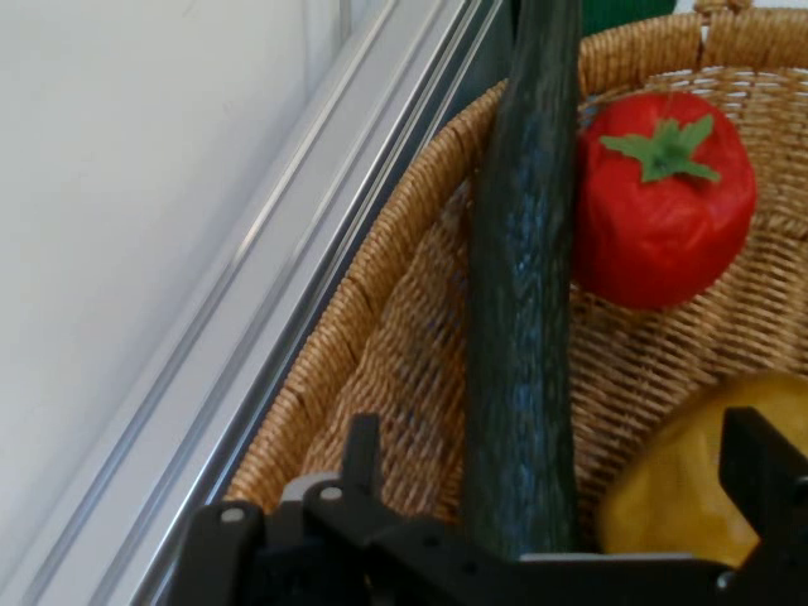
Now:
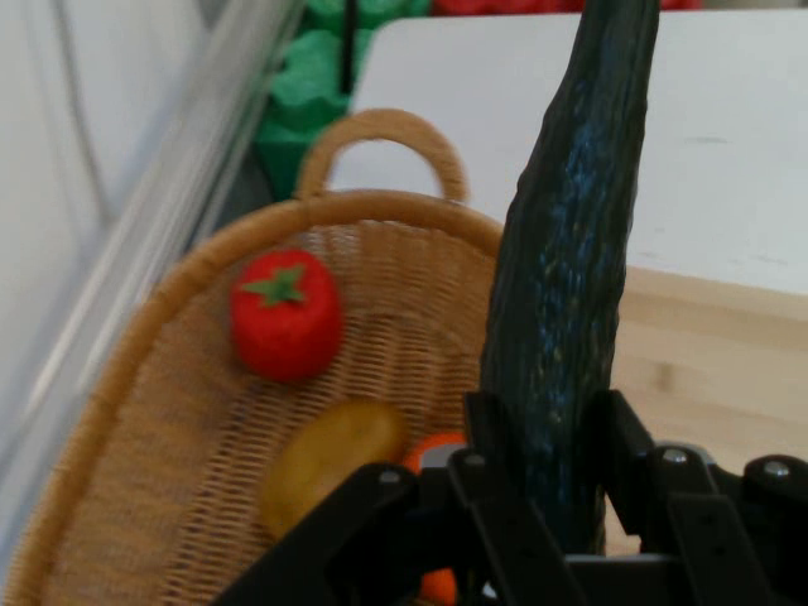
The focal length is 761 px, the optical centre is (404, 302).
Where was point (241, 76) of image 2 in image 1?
out of view
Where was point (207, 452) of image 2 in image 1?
hidden
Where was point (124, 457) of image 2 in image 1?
[376, 380]
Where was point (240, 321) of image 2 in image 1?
[595, 199]
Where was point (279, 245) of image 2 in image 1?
[645, 88]
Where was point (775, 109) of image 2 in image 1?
out of view
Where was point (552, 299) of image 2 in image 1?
out of view
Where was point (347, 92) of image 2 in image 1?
out of view
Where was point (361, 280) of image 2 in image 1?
[756, 167]
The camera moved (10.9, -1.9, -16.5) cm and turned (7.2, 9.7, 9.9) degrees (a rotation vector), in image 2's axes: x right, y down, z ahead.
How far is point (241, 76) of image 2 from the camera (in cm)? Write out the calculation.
Match in image 1: out of view, so can't triangulate
Depth ~ 76.4 cm
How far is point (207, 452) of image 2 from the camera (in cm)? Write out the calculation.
Match in image 1: hidden, so can't triangulate
Depth ~ 46.2 cm
